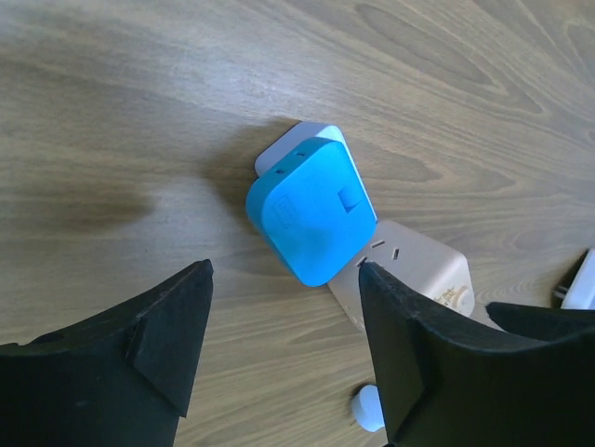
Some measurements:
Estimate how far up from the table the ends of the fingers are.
6.1 centimeters.
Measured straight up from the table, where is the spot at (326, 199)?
4.6 centimeters.
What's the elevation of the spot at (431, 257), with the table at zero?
7.4 centimeters.
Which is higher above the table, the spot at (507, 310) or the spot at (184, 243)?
The spot at (507, 310).
